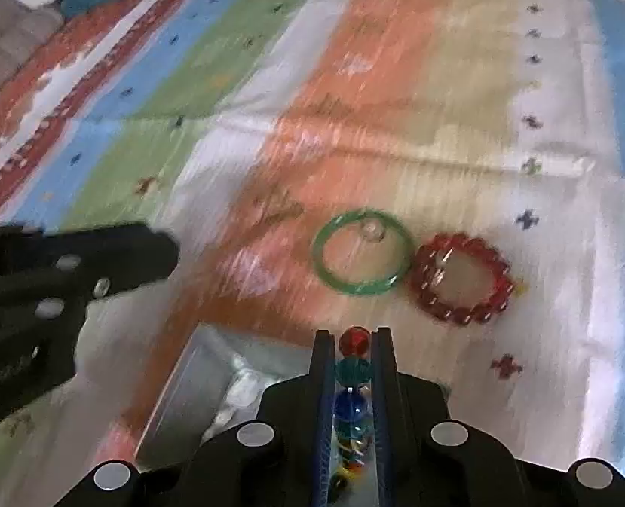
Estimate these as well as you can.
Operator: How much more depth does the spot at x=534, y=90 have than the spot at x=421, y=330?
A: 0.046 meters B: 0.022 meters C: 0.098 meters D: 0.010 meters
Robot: C: 0.098 meters
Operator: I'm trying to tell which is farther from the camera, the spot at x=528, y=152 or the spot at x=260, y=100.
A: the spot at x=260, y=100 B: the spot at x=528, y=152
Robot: A: the spot at x=260, y=100
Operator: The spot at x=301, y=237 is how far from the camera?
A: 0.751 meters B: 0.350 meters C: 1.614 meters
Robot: B: 0.350 meters
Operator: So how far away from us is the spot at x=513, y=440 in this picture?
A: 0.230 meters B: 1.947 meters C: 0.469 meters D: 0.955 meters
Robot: A: 0.230 meters
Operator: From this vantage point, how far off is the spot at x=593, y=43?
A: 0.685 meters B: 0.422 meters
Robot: B: 0.422 meters
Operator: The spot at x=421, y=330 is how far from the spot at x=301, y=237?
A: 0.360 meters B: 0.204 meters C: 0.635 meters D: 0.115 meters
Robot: D: 0.115 meters
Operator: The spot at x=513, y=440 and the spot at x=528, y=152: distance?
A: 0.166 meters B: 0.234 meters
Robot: B: 0.234 meters
